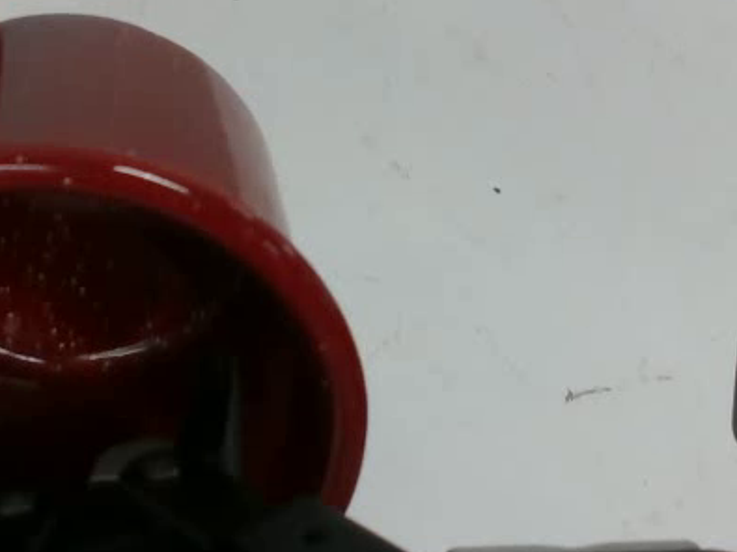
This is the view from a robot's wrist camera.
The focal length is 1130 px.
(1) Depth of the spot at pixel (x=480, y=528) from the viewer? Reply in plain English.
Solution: Seen from the camera, the spot at pixel (x=480, y=528) lies at a depth of 431mm.
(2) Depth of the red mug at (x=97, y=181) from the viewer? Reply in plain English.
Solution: Seen from the camera, the red mug at (x=97, y=181) lies at a depth of 146mm.
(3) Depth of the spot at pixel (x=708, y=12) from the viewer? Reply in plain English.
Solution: Seen from the camera, the spot at pixel (x=708, y=12) lies at a depth of 594mm.
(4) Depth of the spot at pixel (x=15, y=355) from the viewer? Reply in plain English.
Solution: Seen from the camera, the spot at pixel (x=15, y=355) lies at a depth of 237mm.
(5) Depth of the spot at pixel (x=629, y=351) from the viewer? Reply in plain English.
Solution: Seen from the camera, the spot at pixel (x=629, y=351) lies at a depth of 487mm.
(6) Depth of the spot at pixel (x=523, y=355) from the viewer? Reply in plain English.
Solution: Seen from the camera, the spot at pixel (x=523, y=355) lies at a depth of 473mm.
